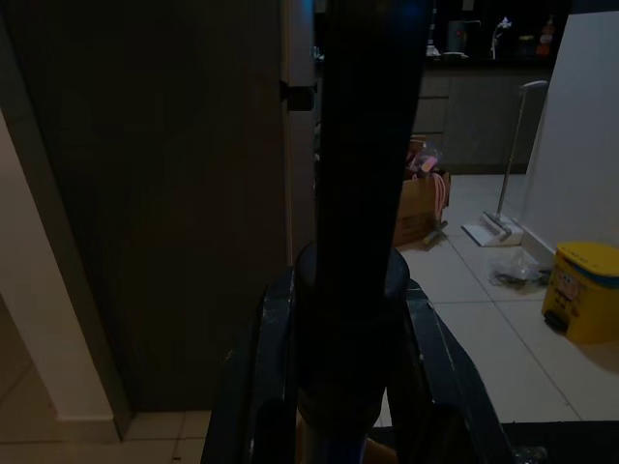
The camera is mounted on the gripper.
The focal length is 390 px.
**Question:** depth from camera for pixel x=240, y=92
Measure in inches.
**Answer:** 23.6 inches

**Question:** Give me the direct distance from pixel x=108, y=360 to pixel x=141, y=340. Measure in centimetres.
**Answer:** 9.3 centimetres

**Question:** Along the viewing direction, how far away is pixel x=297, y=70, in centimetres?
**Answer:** 59.8 centimetres

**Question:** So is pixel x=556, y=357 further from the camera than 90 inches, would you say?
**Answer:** no

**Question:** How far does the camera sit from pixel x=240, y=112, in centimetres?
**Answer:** 61.5 centimetres

